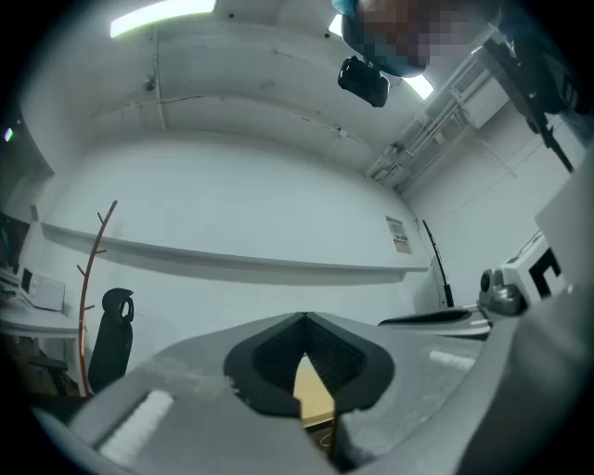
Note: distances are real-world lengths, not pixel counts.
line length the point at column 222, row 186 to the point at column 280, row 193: 51.6 centimeters
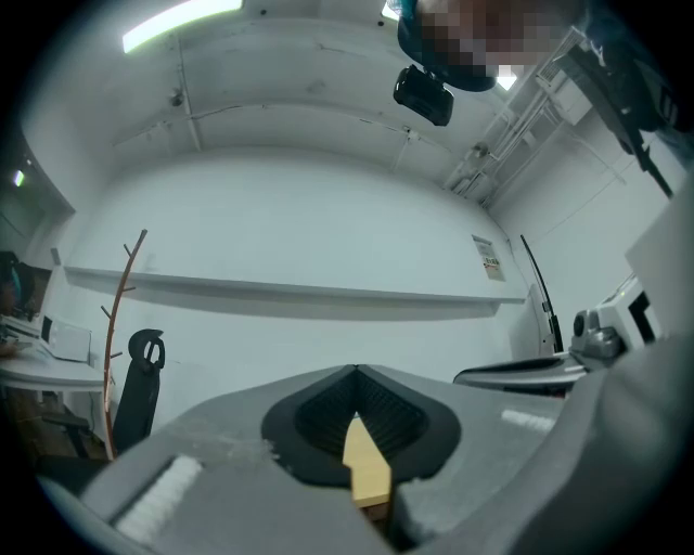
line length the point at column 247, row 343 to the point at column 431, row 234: 154.7 centimeters
